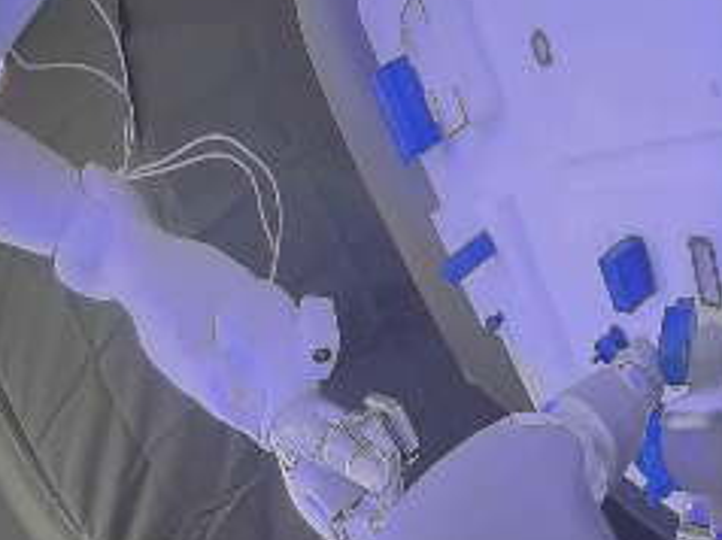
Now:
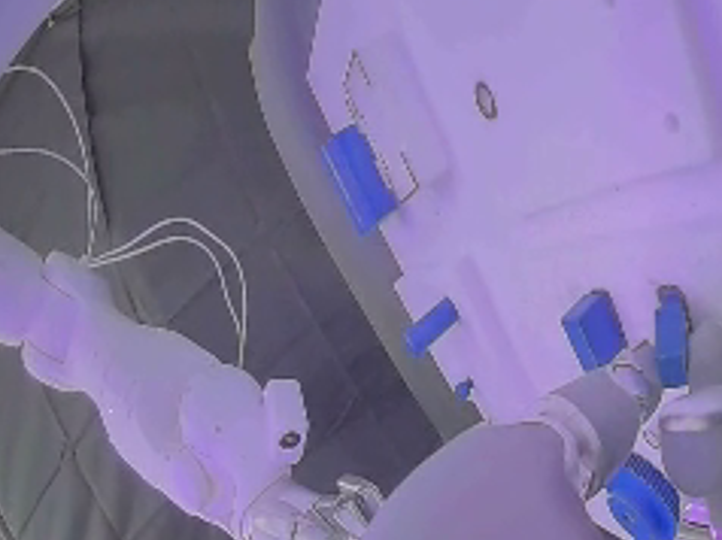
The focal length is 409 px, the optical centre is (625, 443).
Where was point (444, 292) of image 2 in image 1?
[482, 226]
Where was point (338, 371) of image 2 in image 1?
[364, 298]
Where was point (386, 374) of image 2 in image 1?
[412, 305]
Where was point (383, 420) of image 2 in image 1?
[406, 350]
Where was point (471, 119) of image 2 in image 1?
[525, 64]
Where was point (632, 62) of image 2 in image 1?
[682, 32]
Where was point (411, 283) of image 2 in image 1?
[449, 215]
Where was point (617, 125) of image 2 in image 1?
[664, 88]
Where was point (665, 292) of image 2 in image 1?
[696, 244]
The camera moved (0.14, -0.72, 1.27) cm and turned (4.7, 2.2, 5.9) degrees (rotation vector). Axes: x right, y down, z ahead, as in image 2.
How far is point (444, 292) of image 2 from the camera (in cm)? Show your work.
In image 1: (482, 226)
Lens distortion: too large to triangulate
Estimated depth ≈ 25.7 cm
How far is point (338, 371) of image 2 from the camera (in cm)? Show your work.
In image 1: (364, 298)
Lens distortion: too large to triangulate
Estimated depth ≈ 98.2 cm
